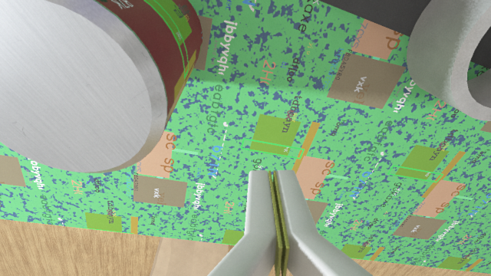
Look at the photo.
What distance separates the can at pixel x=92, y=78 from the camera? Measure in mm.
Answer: The camera is 75 millimetres from the can at pixel x=92, y=78.
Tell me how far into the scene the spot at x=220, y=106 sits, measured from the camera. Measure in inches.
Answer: It's about 8.5 inches away.
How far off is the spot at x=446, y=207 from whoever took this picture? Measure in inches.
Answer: 11.6 inches from the camera.
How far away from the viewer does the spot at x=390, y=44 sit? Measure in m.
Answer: 0.193 metres from the camera.
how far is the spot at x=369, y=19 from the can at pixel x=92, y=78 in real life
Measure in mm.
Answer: I get 186 millimetres.
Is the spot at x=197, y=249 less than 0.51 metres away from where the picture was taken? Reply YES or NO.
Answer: NO.
